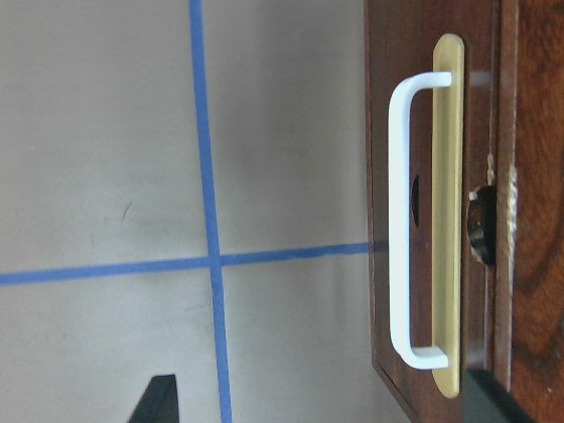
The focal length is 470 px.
Quick one: how much further out is point (127, 354) than point (489, 171) in millimeters? Use a full sentence.

The range offset of point (127, 354) beyond point (489, 171) is 185 millimeters.

How far is point (348, 112) from where the picture was taken in millimeters? Use a full sentence.

Seen from the camera, point (348, 112) lies at a depth of 412 millimeters.

Find the drawer. Give the pixel, then the depth in millimeters.

(404, 32), 318 millimeters

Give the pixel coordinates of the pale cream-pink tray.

I'd need a view that shows the pale cream-pink tray, and this one doesn't.

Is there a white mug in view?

No

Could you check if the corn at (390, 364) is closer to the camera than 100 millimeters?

I can't spot any corn.

